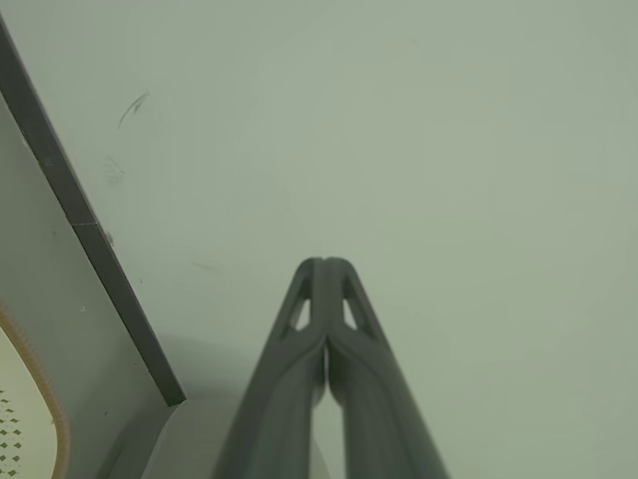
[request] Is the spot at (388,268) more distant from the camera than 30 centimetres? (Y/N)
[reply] Y.
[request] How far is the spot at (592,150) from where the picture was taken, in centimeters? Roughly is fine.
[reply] 49 centimetres.
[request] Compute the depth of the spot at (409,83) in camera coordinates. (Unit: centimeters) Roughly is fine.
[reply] 48 centimetres.
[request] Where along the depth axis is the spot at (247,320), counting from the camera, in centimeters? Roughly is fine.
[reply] 72 centimetres.
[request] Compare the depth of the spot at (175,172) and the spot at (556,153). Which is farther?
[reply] The spot at (175,172).
